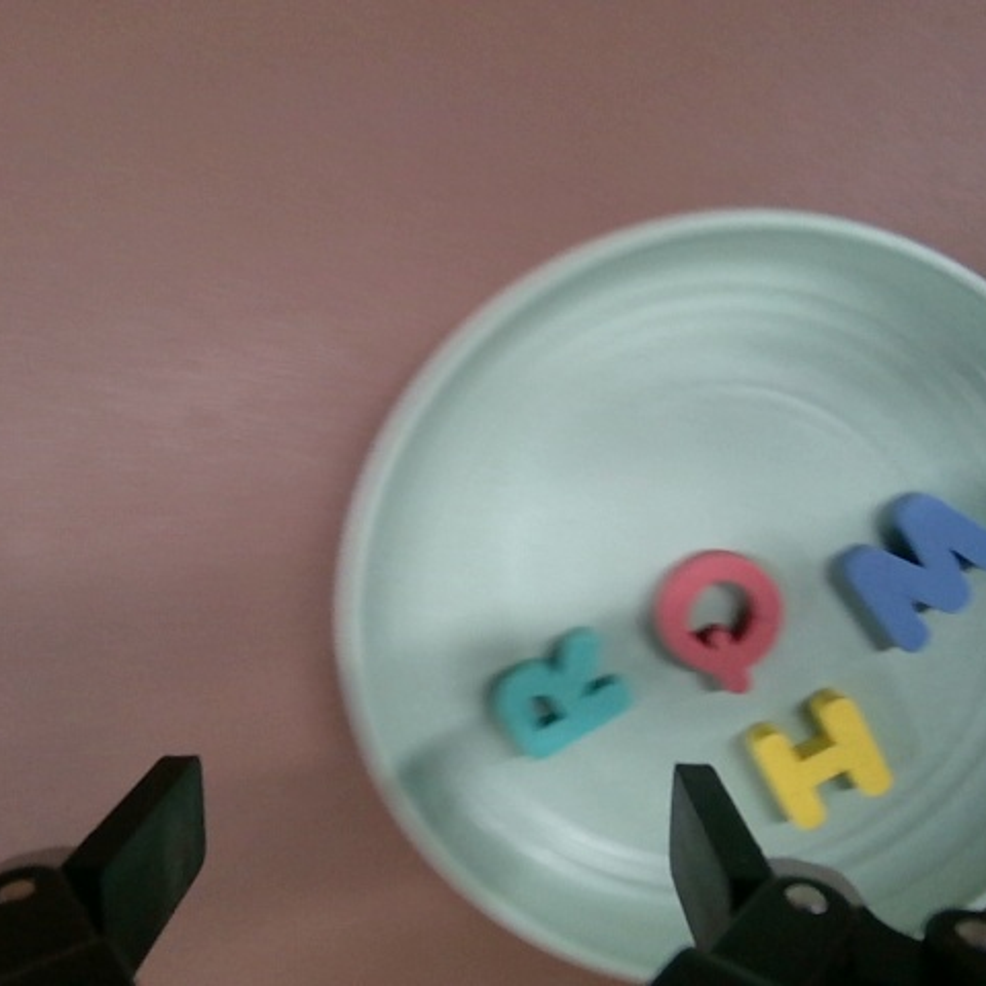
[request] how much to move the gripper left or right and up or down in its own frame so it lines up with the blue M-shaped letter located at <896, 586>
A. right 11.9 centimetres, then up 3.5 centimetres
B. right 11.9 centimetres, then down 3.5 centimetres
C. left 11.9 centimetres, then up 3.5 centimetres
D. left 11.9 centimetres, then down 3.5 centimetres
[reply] A
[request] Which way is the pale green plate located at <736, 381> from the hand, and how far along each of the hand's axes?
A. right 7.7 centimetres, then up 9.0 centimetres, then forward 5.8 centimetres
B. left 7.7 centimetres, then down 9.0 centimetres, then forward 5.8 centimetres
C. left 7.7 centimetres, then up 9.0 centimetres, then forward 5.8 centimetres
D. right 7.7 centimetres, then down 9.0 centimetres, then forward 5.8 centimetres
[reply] A
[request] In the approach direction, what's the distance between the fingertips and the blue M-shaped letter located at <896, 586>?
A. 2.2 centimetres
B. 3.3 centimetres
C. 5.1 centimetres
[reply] C
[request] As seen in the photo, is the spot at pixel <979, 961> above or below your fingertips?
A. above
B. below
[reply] B
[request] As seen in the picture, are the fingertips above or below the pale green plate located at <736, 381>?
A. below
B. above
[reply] A
